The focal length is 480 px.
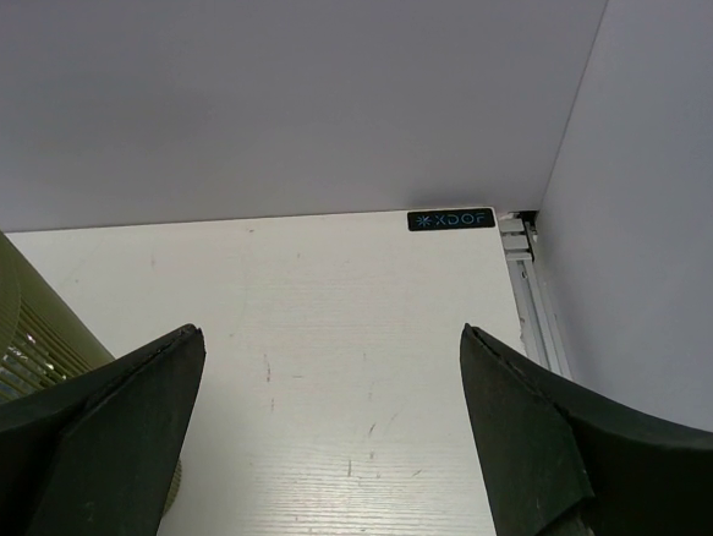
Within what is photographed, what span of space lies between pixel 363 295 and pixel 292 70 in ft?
0.841

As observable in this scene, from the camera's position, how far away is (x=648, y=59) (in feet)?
1.226

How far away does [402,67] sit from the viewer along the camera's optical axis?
48.8 cm

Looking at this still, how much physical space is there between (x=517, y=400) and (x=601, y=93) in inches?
17.57

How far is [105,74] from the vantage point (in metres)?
0.491

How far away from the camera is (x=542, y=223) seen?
2.063 feet

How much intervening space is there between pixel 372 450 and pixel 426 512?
7.3cm

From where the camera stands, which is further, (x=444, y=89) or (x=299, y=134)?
(x=299, y=134)

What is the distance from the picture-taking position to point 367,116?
532mm

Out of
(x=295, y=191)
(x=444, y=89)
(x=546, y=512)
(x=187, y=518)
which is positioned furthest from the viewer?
(x=295, y=191)

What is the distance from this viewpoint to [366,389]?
0.498 metres

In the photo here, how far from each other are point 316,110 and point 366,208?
0.158m

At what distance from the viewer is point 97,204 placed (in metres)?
0.633

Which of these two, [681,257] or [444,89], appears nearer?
[681,257]

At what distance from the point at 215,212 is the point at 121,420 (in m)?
0.579

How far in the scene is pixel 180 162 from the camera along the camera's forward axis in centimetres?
57.9

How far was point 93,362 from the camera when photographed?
34.5 centimetres

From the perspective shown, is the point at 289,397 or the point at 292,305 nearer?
the point at 289,397

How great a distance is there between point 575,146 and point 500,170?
0.315 feet

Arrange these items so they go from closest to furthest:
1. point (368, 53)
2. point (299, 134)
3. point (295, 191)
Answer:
point (368, 53) → point (299, 134) → point (295, 191)

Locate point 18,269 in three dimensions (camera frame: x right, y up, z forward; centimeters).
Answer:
(-19.4, -0.1, 27.1)

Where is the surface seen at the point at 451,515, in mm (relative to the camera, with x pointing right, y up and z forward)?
(85, -221, 419)

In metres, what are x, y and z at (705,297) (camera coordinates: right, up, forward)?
(0.230, -0.020, 0.314)
